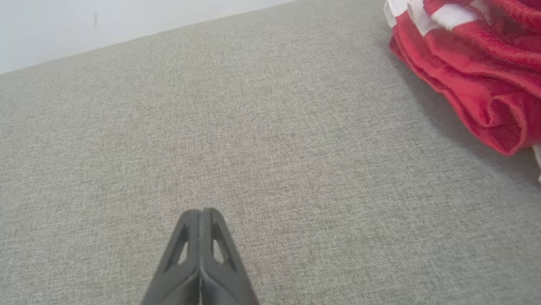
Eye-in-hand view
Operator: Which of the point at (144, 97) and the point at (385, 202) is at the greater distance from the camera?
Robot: The point at (144, 97)
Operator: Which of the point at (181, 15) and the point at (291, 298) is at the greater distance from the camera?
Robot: The point at (181, 15)
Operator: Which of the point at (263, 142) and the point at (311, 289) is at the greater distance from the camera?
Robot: The point at (263, 142)
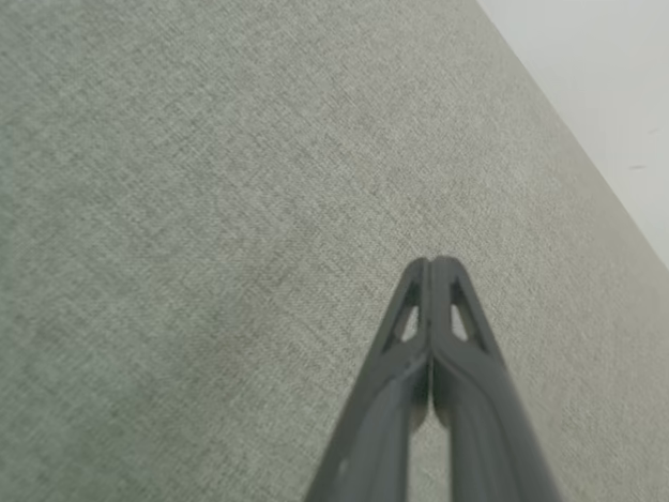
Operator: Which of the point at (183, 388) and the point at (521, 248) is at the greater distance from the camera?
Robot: The point at (521, 248)
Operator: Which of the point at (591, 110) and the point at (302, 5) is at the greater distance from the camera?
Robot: The point at (591, 110)
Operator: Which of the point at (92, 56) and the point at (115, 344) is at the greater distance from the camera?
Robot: The point at (92, 56)
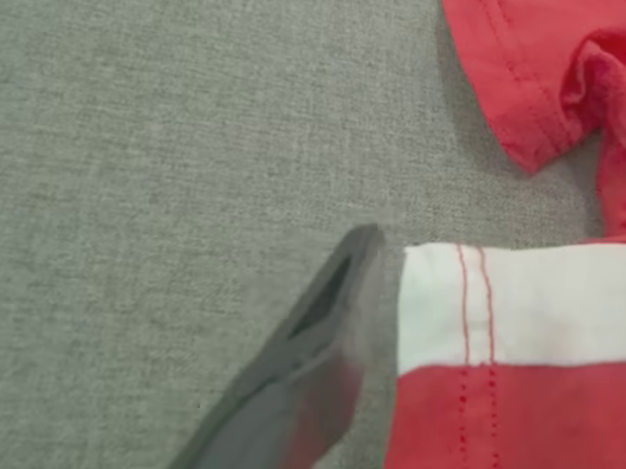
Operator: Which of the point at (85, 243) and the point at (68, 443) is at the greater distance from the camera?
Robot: The point at (85, 243)
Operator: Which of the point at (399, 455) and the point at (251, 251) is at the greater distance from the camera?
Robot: The point at (251, 251)
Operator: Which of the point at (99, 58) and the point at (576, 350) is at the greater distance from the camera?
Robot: The point at (99, 58)
